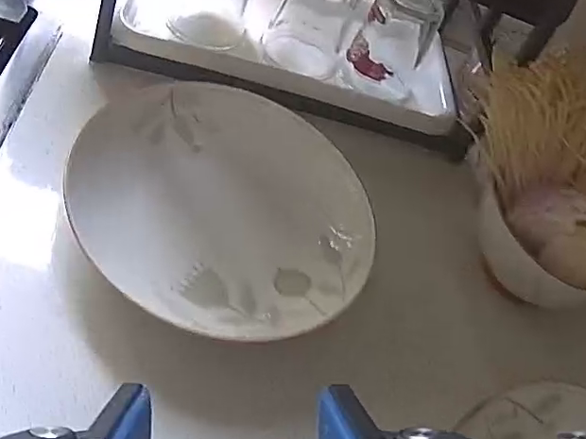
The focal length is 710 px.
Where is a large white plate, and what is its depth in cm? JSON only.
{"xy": [209, 204], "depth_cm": 43.5}
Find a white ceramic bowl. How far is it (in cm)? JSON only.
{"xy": [519, 277], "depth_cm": 42.1}
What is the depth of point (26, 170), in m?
0.412
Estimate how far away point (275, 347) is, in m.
0.392
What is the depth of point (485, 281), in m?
0.471
